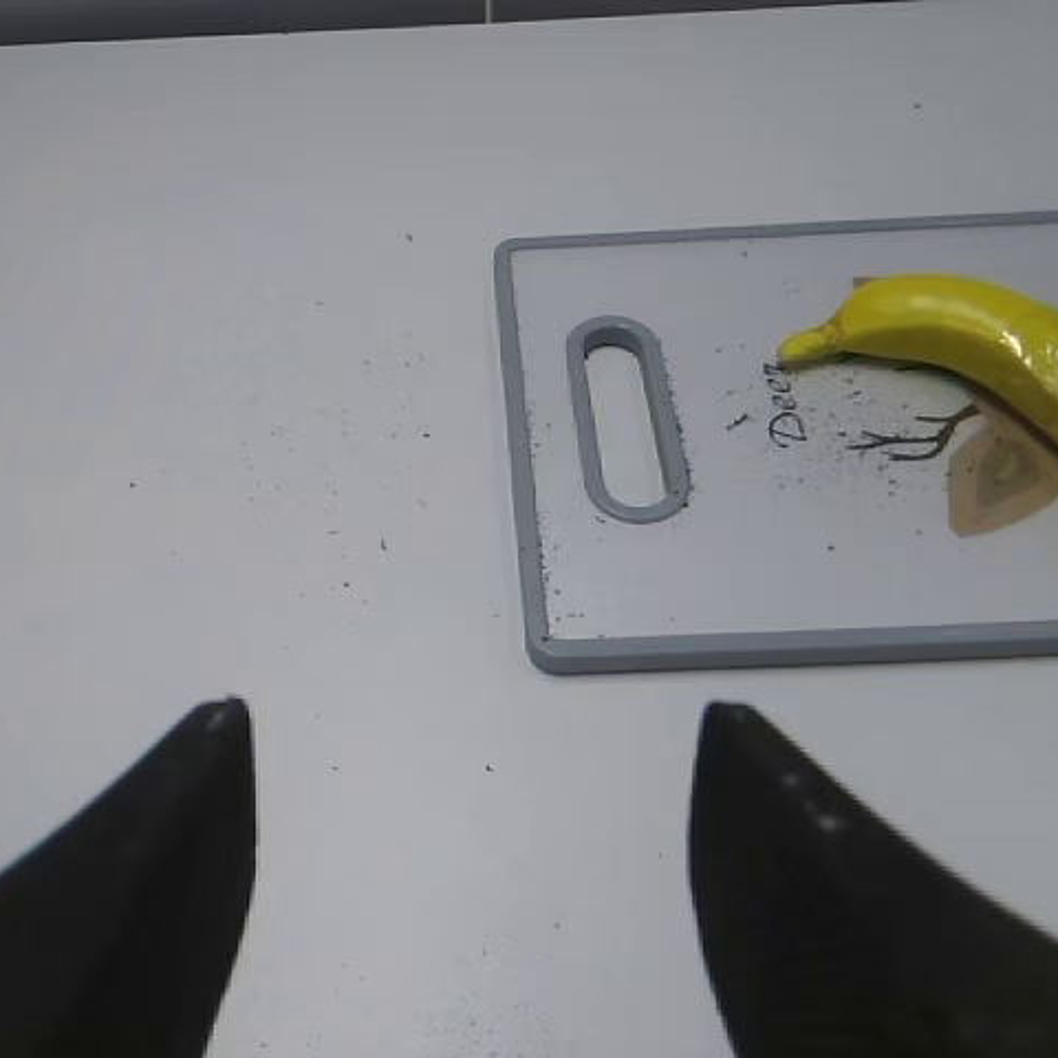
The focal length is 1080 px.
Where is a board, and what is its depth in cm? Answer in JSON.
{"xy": [851, 508], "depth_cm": 40.3}
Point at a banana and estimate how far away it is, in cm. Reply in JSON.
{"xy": [992, 336], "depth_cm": 41.6}
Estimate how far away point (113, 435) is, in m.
0.446
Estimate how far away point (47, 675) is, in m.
0.377
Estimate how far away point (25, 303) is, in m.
0.497
